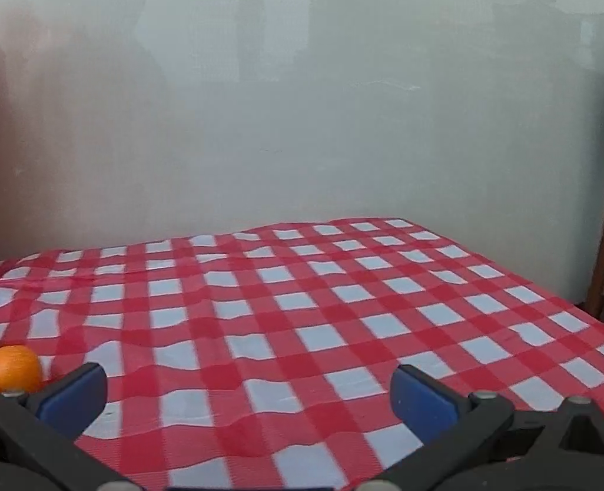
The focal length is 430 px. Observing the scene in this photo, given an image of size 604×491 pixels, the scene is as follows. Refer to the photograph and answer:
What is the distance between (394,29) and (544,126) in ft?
1.286

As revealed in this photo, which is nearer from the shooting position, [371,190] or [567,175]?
[371,190]

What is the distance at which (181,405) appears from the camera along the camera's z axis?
9.69 inches

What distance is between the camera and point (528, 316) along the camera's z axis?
1.182ft

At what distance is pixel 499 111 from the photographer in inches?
27.93

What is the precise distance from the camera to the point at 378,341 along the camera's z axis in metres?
0.327

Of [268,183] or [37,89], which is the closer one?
[37,89]

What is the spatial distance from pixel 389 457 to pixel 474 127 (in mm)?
632

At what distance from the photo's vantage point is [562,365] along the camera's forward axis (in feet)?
0.925

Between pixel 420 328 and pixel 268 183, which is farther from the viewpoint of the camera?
pixel 268 183

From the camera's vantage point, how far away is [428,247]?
0.534 m

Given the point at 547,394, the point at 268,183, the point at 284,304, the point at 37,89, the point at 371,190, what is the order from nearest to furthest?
the point at 547,394 < the point at 284,304 < the point at 37,89 < the point at 268,183 < the point at 371,190

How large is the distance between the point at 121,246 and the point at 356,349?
0.344 m

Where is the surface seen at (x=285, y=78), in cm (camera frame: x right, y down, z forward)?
(-1.8, -22.8, 56.7)

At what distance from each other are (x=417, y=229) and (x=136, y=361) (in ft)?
1.433

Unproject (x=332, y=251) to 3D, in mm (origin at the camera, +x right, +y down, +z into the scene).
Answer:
(37, 6, 520)

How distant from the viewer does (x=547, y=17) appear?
0.696 meters

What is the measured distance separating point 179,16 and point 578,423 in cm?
57.5

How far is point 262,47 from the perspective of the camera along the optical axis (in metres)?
0.543

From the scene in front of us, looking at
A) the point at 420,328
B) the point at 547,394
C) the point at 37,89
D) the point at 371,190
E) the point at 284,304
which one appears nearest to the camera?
the point at 547,394

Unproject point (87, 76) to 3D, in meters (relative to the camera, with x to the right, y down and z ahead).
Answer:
(-0.263, -0.217, 0.474)

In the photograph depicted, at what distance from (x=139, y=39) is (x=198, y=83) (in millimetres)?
98

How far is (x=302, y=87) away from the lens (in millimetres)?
579
